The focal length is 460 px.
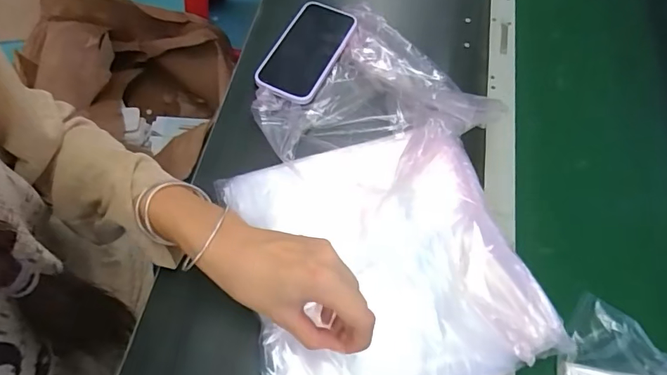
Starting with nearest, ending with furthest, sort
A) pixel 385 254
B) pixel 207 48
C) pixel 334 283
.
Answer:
pixel 334 283 < pixel 385 254 < pixel 207 48

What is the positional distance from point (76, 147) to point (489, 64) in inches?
18.74

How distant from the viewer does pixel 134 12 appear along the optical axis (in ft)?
3.78

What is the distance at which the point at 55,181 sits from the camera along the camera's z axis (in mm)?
374

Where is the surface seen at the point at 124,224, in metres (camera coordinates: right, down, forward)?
(-0.170, 0.030, 0.373)

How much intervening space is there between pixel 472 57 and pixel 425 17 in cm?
8.8

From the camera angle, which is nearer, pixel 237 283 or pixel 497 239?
pixel 237 283

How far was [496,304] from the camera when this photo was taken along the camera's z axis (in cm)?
42.1

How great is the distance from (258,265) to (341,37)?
34.3 centimetres

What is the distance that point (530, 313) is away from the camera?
42.0cm

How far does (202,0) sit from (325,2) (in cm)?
70.1

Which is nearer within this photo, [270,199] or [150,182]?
[150,182]

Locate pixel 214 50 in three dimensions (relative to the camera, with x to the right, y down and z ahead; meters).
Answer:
(-0.296, -0.341, 1.108)

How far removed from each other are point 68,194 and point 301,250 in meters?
0.21

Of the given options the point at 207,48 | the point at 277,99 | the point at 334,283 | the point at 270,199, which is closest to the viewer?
the point at 334,283

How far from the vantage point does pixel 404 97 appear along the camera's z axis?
0.51 metres

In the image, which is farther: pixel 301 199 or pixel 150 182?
pixel 301 199

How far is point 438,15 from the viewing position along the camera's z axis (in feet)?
2.01

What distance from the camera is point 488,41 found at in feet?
1.95

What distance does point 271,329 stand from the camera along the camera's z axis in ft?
1.32

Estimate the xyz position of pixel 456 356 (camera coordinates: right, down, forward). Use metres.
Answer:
(0.104, 0.142, 0.410)

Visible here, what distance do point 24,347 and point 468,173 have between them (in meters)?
0.41

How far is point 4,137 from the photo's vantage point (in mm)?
344
